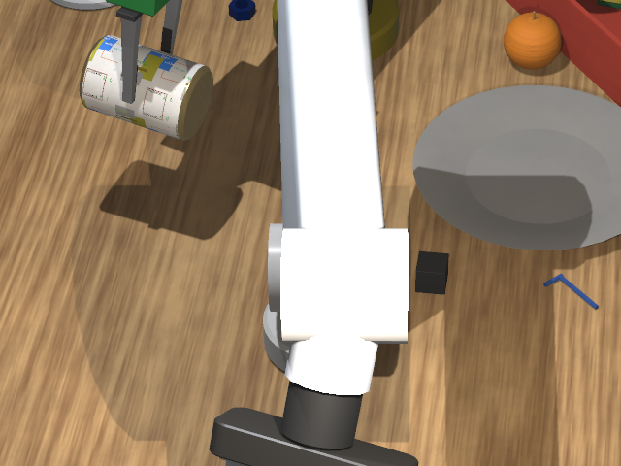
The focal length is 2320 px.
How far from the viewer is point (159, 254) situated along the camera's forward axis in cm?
227.6

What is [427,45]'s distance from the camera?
8.241ft

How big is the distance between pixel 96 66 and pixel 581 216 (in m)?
0.504

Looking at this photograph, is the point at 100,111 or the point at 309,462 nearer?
the point at 309,462

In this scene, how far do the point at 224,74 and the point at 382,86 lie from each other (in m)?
0.171

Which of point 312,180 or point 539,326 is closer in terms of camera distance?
point 312,180

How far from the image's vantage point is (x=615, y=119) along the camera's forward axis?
2.388 meters

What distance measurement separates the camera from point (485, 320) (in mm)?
2198

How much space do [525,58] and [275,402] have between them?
0.533 meters

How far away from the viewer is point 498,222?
228.6cm

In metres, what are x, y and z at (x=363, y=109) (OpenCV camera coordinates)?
(0.038, -0.089, 1.670)

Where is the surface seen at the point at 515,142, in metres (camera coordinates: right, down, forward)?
(0.211, -0.093, 2.383)

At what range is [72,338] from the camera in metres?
2.194

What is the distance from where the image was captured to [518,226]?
2.283 metres

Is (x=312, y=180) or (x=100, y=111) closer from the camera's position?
(x=312, y=180)

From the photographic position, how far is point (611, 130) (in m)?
2.381

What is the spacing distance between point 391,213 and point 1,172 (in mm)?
404
